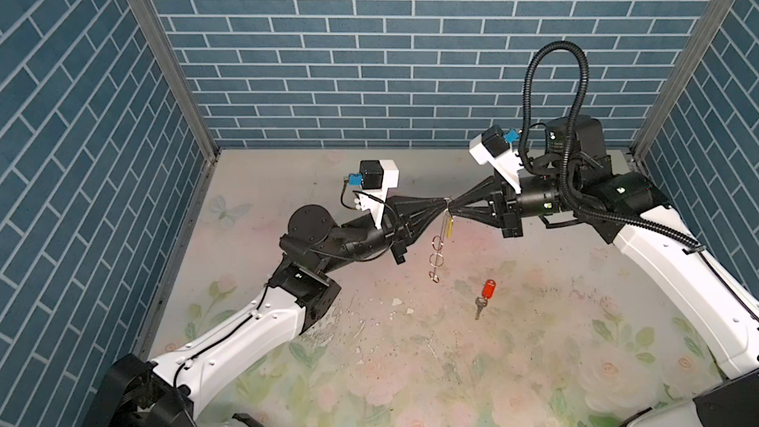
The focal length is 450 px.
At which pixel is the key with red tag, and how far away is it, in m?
(487, 291), 0.969 m
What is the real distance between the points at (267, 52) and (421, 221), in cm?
62.5
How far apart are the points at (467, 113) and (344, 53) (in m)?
0.350
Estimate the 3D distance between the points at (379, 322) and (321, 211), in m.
0.428
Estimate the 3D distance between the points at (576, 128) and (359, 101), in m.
0.698
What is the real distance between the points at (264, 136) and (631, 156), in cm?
102.4
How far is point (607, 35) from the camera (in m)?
1.010
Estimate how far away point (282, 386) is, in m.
0.842
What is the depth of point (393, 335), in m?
0.906
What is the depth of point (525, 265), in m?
1.011
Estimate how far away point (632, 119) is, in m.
1.199
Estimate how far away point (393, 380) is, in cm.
85.1
